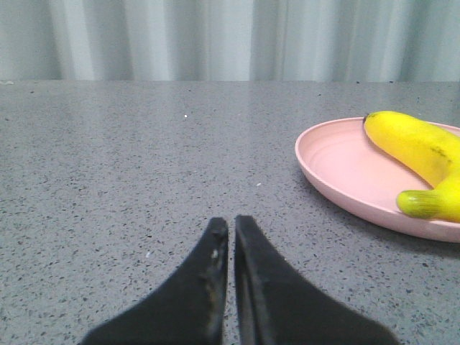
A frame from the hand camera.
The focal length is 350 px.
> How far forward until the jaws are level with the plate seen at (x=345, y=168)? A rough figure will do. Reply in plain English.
220 millimetres more.
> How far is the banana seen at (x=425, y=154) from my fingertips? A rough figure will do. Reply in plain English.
Something like 248 millimetres.
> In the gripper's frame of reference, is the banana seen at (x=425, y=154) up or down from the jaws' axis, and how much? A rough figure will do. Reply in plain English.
Move the gripper 30 millimetres down.
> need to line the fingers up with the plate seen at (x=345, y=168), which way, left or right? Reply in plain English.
Right, that's it.
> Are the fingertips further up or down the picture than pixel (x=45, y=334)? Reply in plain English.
In the picture, the fingertips appear further up.
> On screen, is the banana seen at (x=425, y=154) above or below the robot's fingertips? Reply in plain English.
The banana seen at (x=425, y=154) appears above the robot's fingertips in the shot.
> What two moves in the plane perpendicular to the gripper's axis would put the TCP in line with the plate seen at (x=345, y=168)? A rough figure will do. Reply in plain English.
The gripper should go 115 millimetres right and 58 millimetres down.
